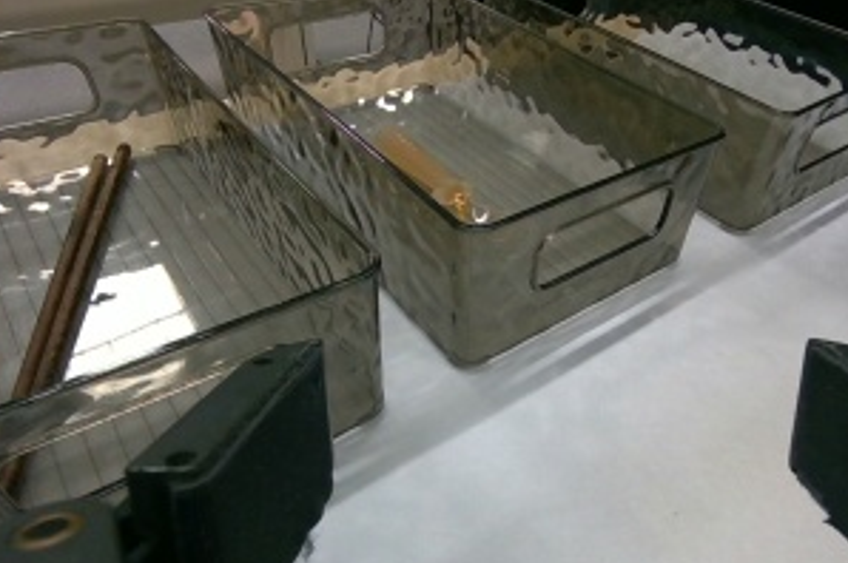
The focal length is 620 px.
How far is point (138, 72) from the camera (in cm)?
34.5
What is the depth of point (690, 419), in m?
0.263
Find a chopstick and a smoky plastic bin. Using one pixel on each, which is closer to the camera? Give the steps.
Chopstick: at (64, 305), depth ≈ 26.9 cm
Smoky plastic bin: at (570, 154), depth ≈ 38.0 cm
Depths: 26.9 < 38.0
Answer: chopstick
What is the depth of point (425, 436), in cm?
24.7
